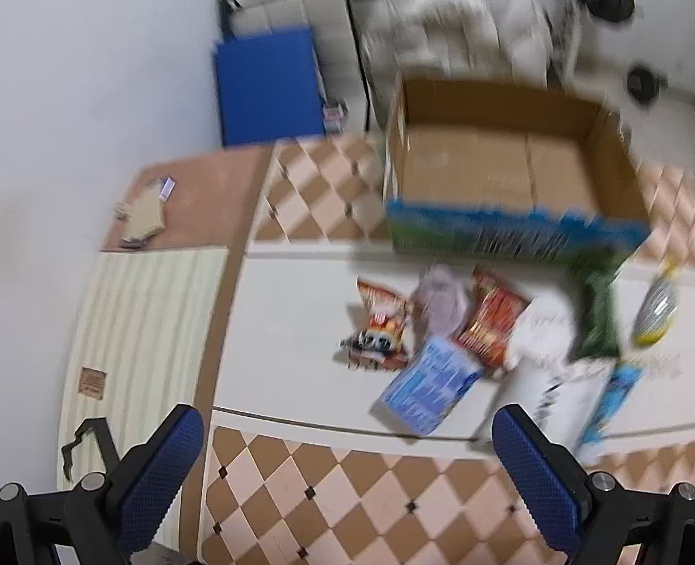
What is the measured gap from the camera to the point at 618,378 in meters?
0.321

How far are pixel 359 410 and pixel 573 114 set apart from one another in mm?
539

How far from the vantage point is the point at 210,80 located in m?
0.843

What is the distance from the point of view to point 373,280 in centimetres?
45.1

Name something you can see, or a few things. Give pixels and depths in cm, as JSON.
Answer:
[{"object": "pale lilac pouch", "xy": [439, 298], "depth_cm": 38.5}, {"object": "blue-and-white packet", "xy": [428, 393], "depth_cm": 33.7}, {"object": "open cardboard box", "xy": [505, 167], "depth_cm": 48.0}, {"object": "white pouch", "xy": [554, 393], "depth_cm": 30.3}, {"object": "dark green packet", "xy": [598, 310], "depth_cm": 33.7}, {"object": "light blue stick pack", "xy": [611, 404], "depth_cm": 30.9}]

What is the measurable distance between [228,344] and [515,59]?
1.067 meters

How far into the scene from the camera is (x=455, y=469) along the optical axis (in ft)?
1.114

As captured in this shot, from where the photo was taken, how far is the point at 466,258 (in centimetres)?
43.7

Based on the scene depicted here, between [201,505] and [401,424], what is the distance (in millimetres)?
288

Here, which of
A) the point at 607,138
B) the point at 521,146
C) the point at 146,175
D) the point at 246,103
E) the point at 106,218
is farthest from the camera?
the point at 246,103

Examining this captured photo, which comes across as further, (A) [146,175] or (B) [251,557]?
(A) [146,175]

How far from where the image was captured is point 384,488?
0.345 m

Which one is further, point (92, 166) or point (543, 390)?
point (92, 166)

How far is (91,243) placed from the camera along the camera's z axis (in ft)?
1.812

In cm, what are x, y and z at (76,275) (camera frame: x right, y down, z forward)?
(-51.1, -2.2, 51.8)

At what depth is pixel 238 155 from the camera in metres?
0.604

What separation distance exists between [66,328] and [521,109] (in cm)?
86.5

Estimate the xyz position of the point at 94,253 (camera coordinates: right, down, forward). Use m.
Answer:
(-0.498, -0.065, 0.561)
